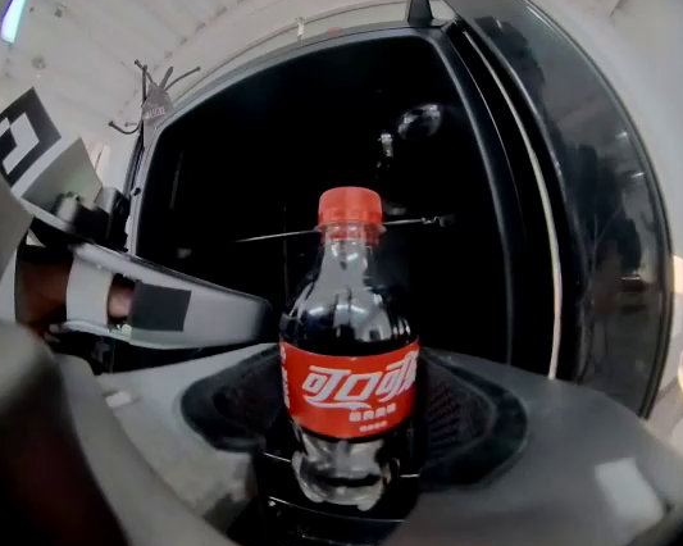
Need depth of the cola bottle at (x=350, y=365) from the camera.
0.057 metres

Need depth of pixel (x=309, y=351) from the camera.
0.061 metres

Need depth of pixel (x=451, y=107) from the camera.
0.092 metres

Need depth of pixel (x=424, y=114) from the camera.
0.114 metres

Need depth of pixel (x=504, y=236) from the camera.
0.079 metres

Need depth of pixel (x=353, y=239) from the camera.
0.074 metres

